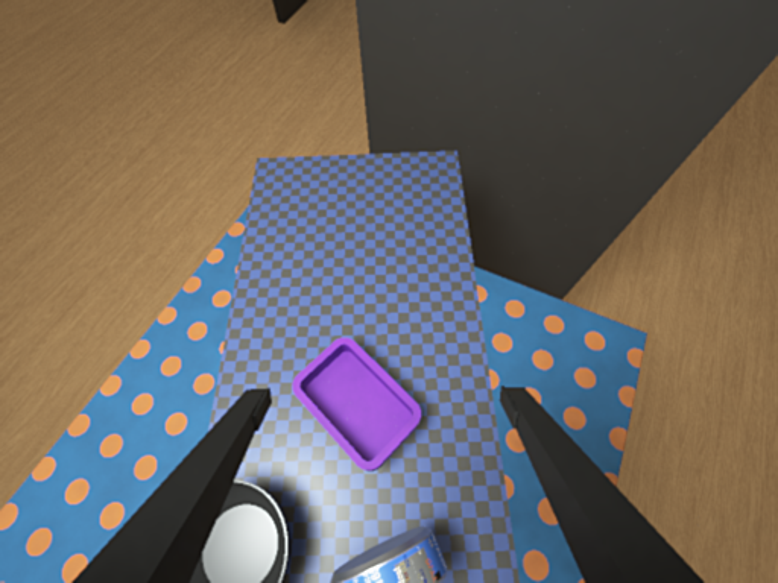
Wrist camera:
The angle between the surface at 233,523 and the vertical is 90°.
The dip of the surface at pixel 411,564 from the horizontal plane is 28°.
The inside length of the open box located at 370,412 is 10.1 cm.
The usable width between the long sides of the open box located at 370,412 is 6.2 cm.
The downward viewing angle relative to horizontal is 63°.
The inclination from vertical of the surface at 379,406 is 90°.
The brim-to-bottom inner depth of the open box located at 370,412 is 2.3 cm.
